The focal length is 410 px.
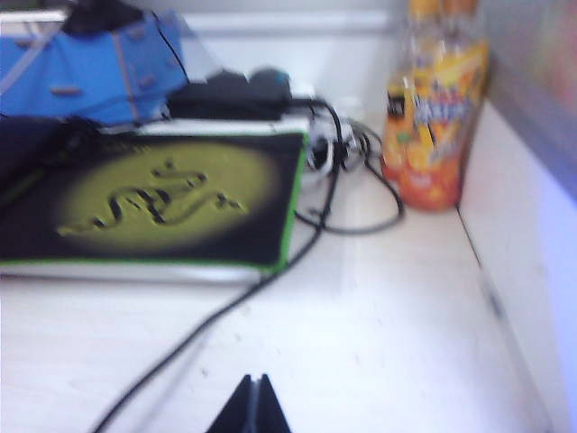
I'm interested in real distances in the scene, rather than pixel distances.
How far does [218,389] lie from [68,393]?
4.20 inches

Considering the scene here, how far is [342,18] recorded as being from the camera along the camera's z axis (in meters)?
0.63

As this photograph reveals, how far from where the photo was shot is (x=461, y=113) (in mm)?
406

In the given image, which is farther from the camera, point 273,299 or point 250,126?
point 250,126

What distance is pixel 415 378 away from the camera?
0.29 meters

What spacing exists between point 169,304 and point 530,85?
343mm

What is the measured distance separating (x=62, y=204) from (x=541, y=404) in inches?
16.60

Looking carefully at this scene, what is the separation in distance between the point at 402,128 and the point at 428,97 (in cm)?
6.6

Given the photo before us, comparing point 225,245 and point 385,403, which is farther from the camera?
point 225,245

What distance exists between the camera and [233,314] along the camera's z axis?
1.145 feet

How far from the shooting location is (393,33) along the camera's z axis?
0.64 m

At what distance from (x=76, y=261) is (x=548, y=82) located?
37.1 cm

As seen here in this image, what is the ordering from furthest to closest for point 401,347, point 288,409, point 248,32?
point 248,32
point 401,347
point 288,409

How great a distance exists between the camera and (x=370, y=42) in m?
0.65

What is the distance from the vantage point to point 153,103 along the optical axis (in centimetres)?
57.5

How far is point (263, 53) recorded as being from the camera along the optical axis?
0.67m

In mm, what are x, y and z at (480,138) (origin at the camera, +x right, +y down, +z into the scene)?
(186, -76, 409)

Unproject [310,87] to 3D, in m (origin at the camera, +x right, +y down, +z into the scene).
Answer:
(0.028, -0.211, 0.675)

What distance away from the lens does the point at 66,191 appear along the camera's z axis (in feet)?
1.34

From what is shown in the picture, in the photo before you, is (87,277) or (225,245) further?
(87,277)

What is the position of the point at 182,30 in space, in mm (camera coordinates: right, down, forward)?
(-181, -302, 673)

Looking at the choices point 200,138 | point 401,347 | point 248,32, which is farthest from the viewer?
point 248,32

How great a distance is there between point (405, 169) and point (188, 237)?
0.864 feet
